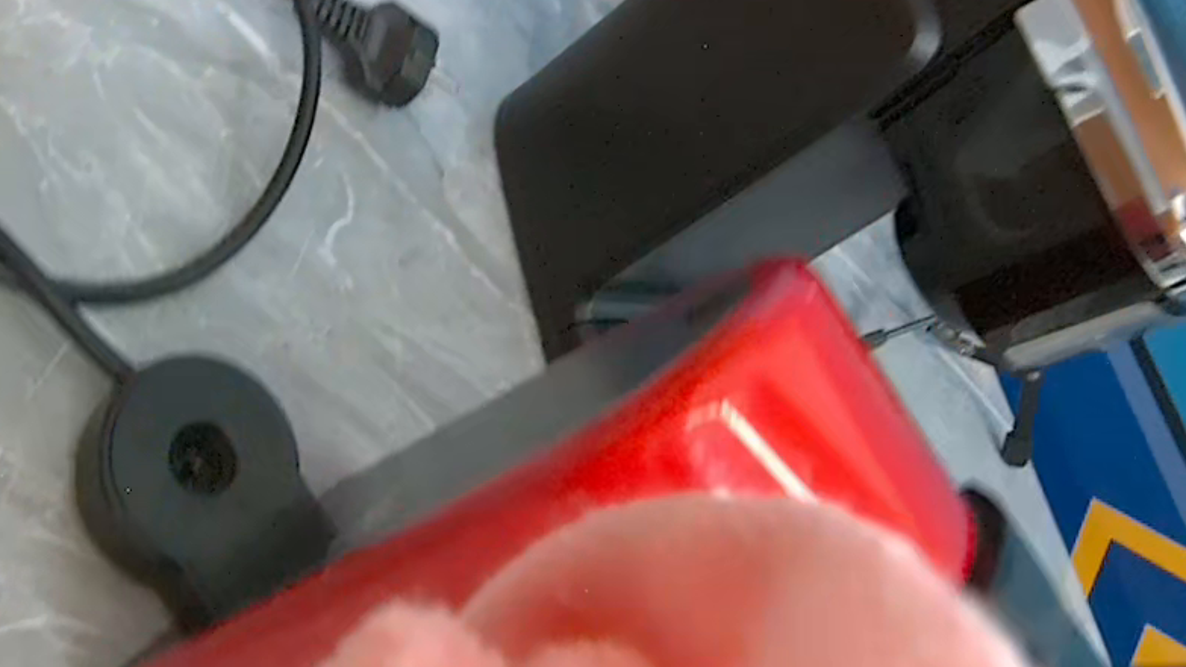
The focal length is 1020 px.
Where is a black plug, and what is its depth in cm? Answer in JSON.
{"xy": [383, 38], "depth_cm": 41.9}
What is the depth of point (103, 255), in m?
0.312
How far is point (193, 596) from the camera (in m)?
0.267
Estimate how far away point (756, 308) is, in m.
0.168
